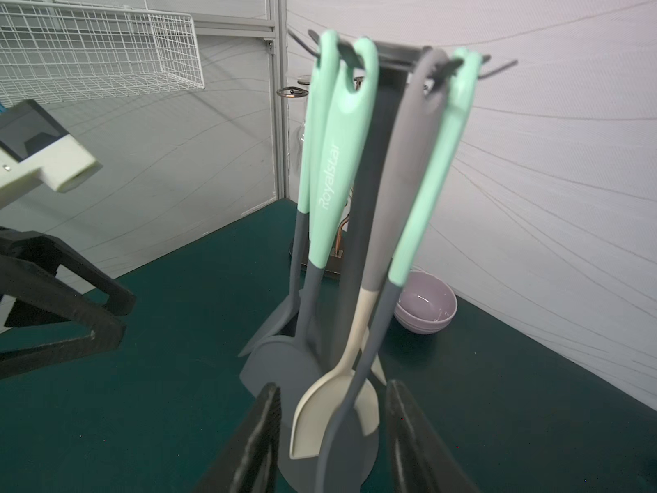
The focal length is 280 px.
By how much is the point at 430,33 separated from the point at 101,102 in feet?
1.813

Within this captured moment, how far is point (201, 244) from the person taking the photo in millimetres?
659

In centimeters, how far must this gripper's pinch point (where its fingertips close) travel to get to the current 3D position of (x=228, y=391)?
37.9

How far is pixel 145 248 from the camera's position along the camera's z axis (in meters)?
0.609

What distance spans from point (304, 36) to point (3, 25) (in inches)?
18.38

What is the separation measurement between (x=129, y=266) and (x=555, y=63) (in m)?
0.820

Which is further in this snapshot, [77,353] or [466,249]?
[466,249]

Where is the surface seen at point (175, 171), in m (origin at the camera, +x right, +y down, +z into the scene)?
(-0.327, -0.152, 0.591)

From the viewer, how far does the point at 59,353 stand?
0.159 m

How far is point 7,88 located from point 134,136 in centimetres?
15.6

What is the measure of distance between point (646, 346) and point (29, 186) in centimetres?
73.2

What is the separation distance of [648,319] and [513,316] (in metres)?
0.181

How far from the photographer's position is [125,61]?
1.465ft

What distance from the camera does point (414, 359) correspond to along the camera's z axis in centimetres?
48.2

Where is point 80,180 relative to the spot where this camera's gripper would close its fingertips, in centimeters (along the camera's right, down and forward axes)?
(-14.9, -8.5, 6.8)

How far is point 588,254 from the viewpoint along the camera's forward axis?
433 millimetres

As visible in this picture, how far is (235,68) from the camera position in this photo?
0.597 meters

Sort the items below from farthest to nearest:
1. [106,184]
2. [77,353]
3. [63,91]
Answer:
[106,184], [63,91], [77,353]

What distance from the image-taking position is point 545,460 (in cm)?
38.2

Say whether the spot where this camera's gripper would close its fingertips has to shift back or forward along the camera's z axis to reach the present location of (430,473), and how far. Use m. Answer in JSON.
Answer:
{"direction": "back", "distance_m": 0.040}

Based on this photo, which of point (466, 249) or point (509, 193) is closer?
point (509, 193)

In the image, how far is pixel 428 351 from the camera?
19.52 inches

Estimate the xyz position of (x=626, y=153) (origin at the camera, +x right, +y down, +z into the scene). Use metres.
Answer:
(0.403, -0.118, 0.367)

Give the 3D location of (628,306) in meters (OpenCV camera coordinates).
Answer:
(0.460, 0.085, 0.421)

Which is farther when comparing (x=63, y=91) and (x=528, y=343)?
(x=528, y=343)

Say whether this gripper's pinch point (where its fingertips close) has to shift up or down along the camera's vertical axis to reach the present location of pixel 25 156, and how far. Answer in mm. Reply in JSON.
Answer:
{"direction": "up", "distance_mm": 94}

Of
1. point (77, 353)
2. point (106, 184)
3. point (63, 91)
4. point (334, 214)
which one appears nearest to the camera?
point (334, 214)
